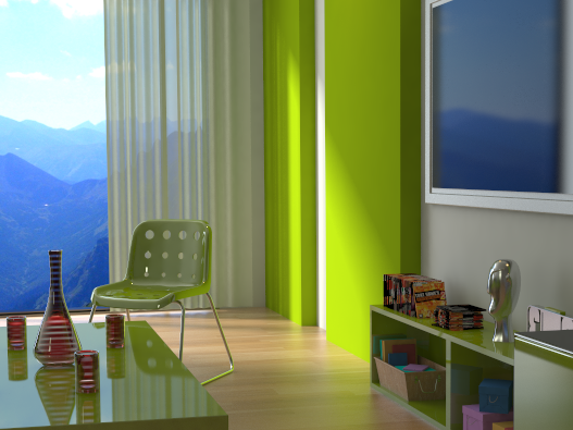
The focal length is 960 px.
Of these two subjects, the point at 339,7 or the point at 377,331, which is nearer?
the point at 377,331

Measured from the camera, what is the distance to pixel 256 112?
6946mm

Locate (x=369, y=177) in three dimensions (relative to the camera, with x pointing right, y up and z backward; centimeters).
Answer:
(41, 19, -498)

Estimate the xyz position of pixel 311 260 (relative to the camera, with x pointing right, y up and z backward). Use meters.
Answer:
(0.16, -0.29, -6.17)

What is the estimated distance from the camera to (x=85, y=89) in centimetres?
1259

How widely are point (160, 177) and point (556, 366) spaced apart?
4.55 m

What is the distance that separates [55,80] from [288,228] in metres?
7.09

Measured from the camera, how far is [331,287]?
560cm

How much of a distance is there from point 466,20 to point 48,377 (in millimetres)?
2242

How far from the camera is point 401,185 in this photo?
181 inches

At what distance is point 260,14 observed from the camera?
6.92 m

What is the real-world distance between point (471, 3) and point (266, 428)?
1.89m

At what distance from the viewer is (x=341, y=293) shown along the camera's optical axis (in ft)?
17.8

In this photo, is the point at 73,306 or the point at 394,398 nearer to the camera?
the point at 394,398

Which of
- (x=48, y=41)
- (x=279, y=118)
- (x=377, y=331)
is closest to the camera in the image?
(x=377, y=331)

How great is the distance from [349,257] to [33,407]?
2829 mm

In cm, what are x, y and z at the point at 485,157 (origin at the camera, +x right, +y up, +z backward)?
(78, 23, -394)

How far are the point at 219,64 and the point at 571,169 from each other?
3.77 metres

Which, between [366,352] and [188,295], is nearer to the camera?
[188,295]

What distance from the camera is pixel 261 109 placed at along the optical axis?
22.8 ft

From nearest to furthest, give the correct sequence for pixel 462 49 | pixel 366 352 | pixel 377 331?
pixel 462 49
pixel 377 331
pixel 366 352

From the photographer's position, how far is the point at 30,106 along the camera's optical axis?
40.9 feet

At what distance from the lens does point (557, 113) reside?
3.44m
